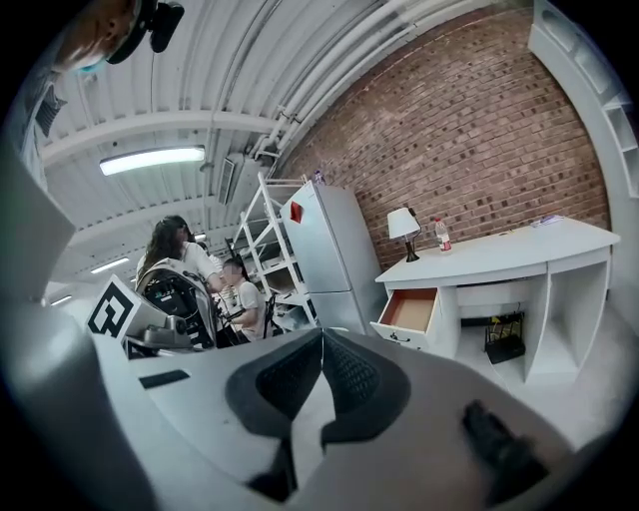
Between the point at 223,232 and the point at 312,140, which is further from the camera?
the point at 223,232

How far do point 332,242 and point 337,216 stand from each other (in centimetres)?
24.7

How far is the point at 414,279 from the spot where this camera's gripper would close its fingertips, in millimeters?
820

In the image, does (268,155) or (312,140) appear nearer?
(312,140)

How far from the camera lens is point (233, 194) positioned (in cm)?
271.2

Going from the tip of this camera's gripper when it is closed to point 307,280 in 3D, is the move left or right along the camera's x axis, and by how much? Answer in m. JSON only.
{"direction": "left", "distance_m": 0.135}

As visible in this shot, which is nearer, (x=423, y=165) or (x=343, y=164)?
(x=423, y=165)

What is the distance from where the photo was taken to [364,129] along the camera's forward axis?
120.8cm

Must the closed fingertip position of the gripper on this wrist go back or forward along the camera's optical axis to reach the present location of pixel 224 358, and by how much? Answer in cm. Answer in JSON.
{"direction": "back", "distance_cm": 5.2}

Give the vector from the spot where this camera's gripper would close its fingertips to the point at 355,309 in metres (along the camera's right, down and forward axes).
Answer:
(0.261, 0.369, 0.971)

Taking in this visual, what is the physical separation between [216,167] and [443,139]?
10.430ft

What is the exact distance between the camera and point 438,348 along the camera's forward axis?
0.696m

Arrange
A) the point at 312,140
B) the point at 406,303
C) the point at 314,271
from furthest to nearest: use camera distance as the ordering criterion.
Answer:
1. the point at 312,140
2. the point at 314,271
3. the point at 406,303

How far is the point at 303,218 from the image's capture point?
3.987 ft

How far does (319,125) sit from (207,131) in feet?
4.944

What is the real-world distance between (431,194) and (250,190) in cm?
305.9

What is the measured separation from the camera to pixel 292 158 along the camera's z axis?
2.093 metres

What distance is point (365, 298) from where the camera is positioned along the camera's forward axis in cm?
118.4

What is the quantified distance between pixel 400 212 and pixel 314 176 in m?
1.365

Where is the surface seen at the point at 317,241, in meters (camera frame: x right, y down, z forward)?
(-0.039, -0.099, 1.168)

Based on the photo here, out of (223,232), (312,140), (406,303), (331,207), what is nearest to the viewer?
(406,303)

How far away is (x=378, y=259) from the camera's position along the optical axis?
59.73 inches

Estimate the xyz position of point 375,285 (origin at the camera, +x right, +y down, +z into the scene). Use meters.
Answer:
(0.495, 0.297, 1.327)

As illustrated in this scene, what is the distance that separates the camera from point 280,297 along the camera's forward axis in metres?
1.969

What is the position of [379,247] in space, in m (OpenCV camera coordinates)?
(0.586, -0.067, 1.471)

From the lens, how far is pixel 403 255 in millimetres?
1307

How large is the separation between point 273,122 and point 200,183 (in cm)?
188.5
